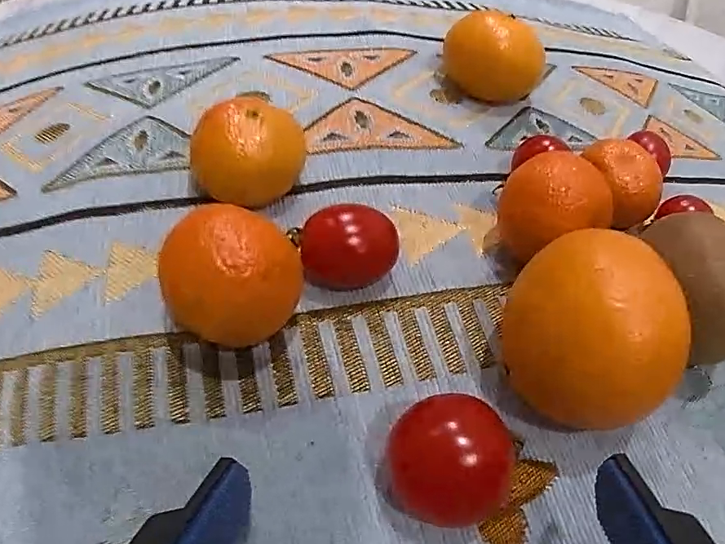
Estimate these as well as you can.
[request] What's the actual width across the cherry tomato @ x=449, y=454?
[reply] Roughly 3.1 cm.
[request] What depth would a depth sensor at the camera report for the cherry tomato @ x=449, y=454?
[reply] Roughly 11.2 cm.
